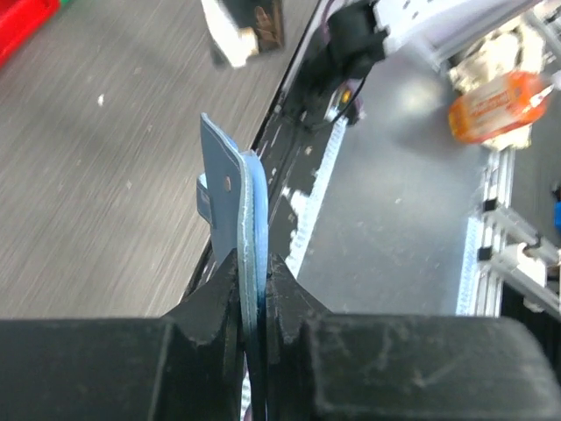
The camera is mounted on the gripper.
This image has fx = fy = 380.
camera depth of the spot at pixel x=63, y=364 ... 3.1cm
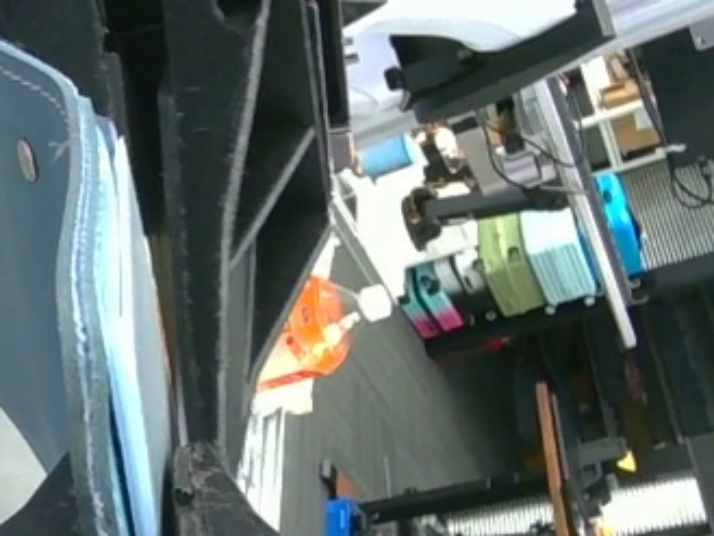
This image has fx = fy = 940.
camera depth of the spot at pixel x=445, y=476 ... 523.6cm
